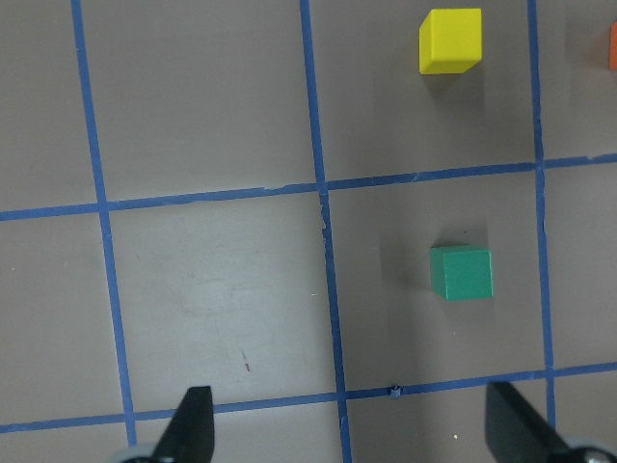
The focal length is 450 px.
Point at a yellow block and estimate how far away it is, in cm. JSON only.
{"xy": [450, 33], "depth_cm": 42.8}
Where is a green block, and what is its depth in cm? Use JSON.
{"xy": [461, 269], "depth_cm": 44.8}
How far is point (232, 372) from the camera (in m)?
0.501
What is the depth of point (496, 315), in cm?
50.3
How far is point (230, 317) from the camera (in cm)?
49.5
